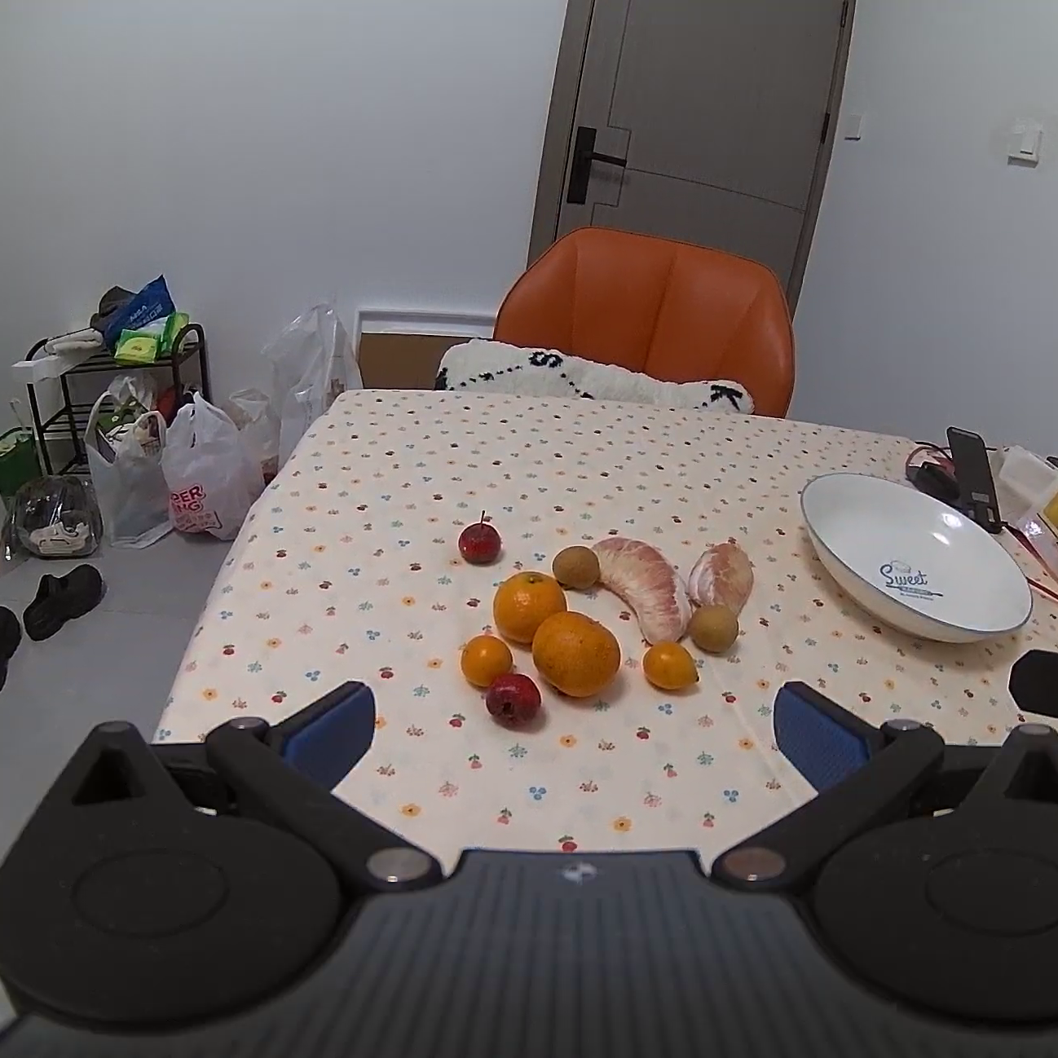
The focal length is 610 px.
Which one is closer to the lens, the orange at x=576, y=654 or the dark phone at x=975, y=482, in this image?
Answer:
The orange.
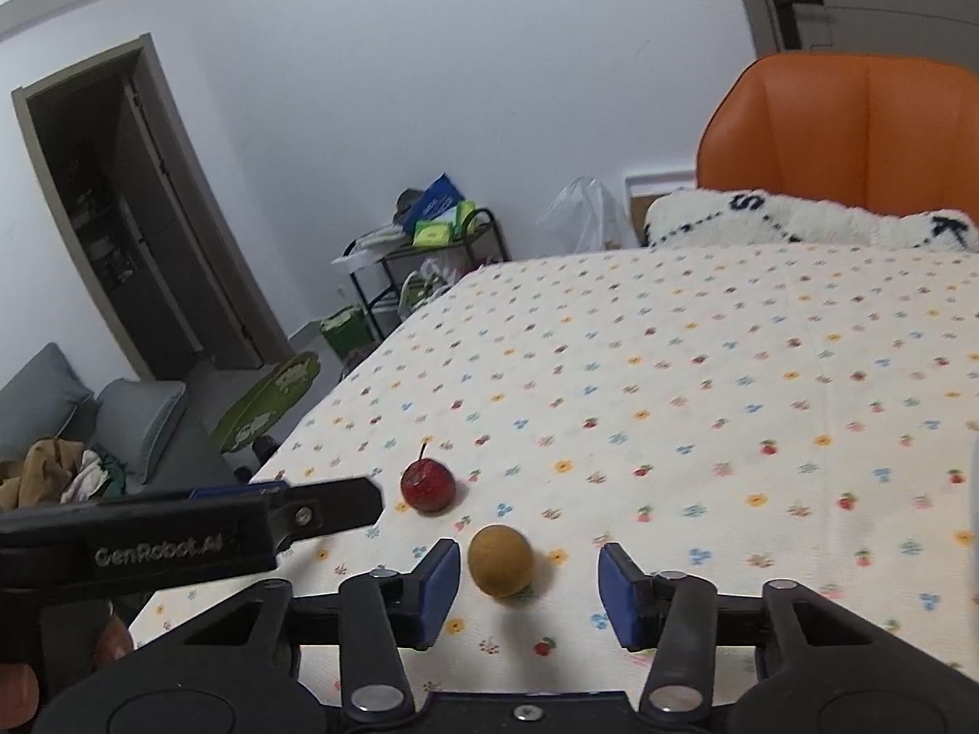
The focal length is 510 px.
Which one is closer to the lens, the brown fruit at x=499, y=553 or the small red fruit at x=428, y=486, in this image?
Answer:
The brown fruit.
